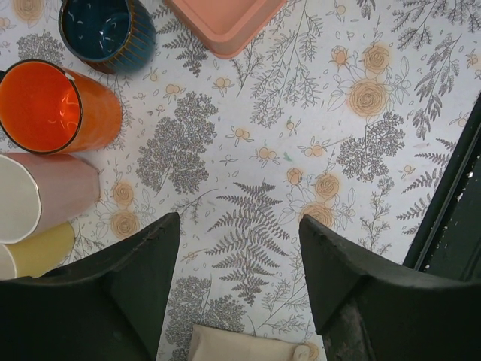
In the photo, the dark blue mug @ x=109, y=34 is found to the left of the gripper.
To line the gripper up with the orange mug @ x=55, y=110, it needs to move 21.7 cm left.
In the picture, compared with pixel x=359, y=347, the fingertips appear higher.
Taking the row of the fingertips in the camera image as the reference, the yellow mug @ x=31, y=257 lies below it.
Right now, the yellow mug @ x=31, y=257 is 26.8 cm from the gripper tips.
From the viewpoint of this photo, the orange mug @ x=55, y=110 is 34.0 cm away.
